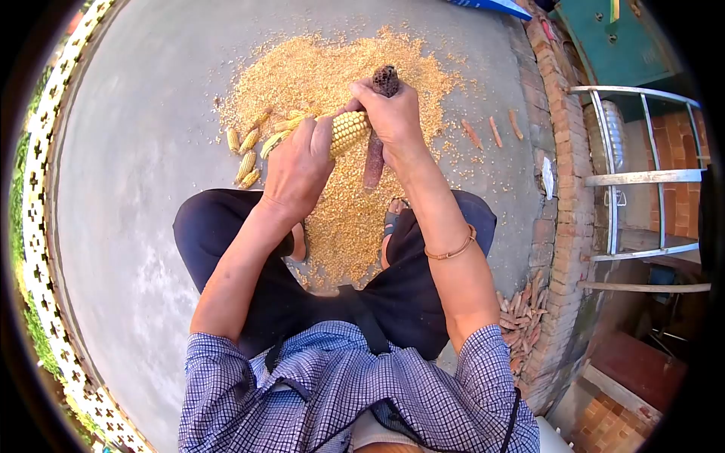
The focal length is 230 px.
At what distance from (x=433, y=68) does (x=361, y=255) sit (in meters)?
0.785

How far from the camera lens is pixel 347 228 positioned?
77.2 cm

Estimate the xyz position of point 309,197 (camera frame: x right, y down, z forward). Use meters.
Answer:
(-0.061, -0.031, 0.261)

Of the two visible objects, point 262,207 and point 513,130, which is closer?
point 262,207

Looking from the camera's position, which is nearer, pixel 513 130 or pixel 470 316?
pixel 470 316

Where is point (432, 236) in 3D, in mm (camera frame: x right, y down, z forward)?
(84, 16, 277)

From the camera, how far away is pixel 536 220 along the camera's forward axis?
2.753ft

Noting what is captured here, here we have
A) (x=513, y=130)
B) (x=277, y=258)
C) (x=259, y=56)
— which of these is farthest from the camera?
(x=513, y=130)

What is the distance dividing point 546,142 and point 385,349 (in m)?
1.132

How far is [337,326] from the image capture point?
14.24 inches

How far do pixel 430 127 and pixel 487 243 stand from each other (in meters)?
0.587

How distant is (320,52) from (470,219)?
83.6 centimetres

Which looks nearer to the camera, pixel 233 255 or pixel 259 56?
pixel 233 255

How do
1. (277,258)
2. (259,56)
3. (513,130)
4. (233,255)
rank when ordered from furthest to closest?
1. (513,130)
2. (259,56)
3. (277,258)
4. (233,255)

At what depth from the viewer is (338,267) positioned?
0.794 metres

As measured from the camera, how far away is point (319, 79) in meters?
0.719

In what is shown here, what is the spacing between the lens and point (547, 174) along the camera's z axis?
81.9 centimetres

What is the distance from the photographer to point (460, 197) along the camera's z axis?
332 mm

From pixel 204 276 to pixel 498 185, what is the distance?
96.4 cm

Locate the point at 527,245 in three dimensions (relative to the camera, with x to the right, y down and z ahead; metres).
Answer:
(0.731, 0.096, 0.848)

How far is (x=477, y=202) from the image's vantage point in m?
0.331

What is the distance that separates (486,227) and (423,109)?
2.031ft

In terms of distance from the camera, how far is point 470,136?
77.8 centimetres
